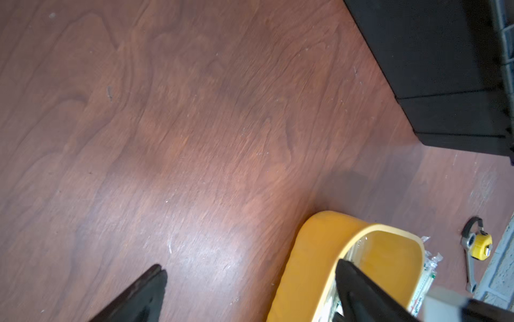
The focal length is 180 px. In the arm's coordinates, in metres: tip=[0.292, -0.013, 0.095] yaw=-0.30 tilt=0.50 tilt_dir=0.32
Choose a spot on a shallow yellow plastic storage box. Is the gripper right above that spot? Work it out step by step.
Shallow yellow plastic storage box: at (391, 259)
Where the gripper would land: (218, 206)
Gap right in the image ≈ 0.215 m
Gap up in the image ≈ -0.093 m
Image right, in the arm's axes = (cos(yaw), sin(yaw)) = (cos(-0.30), sin(-0.30)) = (0.955, -0.296)
Image up, in the arm's axes = (-sin(yaw), cos(yaw)) = (0.296, 0.955)
Move = gap right * image right + gap up * image up = 0.215 * (0.955, -0.296) + (-0.093) * (0.296, 0.955) = (0.178, -0.152) m
Target = tip + move = (0.292, -0.013) + (0.178, -0.152) = (0.470, -0.165) m
Distance to move = sqrt(0.178^2 + (-0.152)^2) = 0.234 m
Lined up (within 0.02 m)? 0.234 >= 0.02, so no
